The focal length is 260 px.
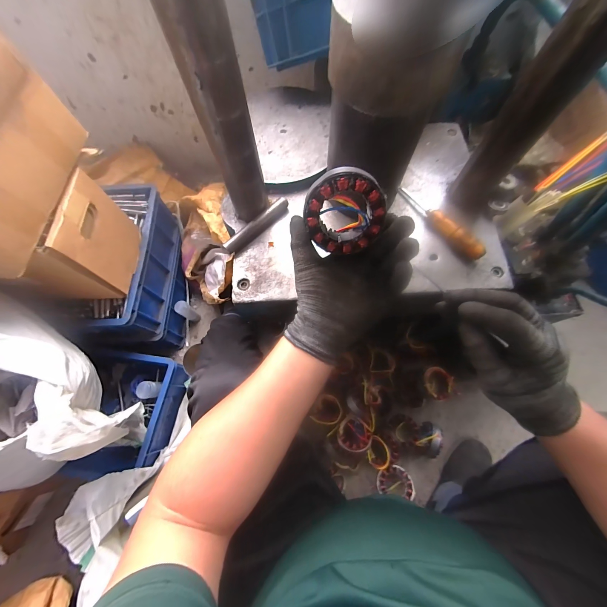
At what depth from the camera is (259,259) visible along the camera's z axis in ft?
1.475

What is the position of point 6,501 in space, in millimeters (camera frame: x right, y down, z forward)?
(-643, 429, 568)

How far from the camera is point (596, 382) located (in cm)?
85.9

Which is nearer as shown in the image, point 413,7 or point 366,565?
point 413,7

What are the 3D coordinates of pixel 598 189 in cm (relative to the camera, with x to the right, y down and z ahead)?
(46.2, -17.9, 41.0)

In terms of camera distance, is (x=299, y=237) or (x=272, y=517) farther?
(x=272, y=517)

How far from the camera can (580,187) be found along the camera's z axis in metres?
0.415

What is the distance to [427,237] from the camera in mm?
455

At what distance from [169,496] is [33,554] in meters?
0.879

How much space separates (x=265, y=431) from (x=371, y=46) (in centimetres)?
39.2

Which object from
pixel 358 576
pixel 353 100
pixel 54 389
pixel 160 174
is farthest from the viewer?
pixel 160 174

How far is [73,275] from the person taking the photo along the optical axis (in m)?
0.528

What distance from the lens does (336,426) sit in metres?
0.670

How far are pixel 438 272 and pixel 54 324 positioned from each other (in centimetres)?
78.3

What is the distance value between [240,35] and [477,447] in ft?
4.130

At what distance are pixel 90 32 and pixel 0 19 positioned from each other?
0.641 feet

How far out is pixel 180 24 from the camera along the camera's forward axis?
229 millimetres

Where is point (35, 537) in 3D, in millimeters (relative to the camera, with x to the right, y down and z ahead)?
(-718, 627, 702)

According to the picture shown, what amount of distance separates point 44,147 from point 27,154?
0.035m

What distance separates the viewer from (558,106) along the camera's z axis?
31.1 cm

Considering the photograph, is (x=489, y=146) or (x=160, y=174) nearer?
(x=489, y=146)

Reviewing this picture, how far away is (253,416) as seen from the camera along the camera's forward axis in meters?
0.271

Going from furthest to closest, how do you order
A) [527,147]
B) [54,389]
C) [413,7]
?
[54,389], [527,147], [413,7]
